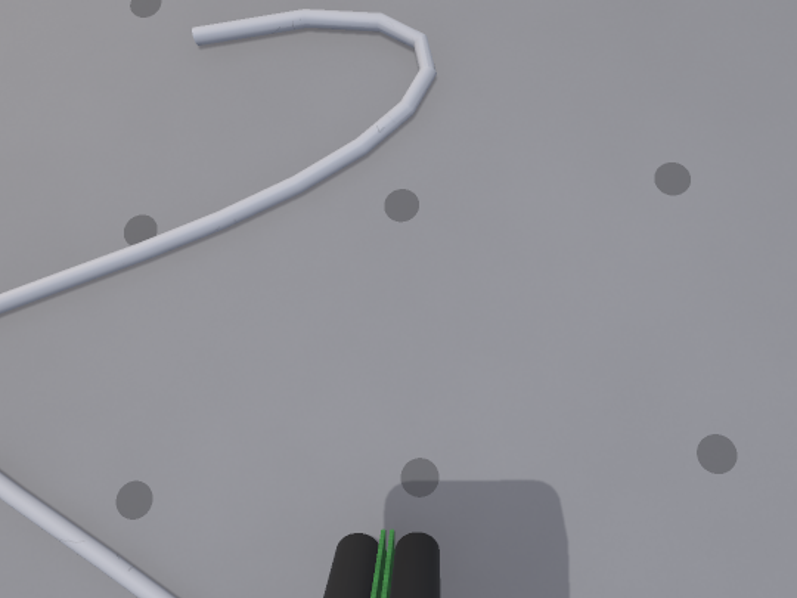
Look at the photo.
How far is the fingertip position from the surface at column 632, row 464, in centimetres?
5.2 cm in a straight line.
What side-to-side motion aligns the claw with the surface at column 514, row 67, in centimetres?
Best guess: 2.8 cm right.
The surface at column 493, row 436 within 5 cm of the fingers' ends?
Yes
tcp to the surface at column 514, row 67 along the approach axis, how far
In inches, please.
2.0 in along the approach axis.
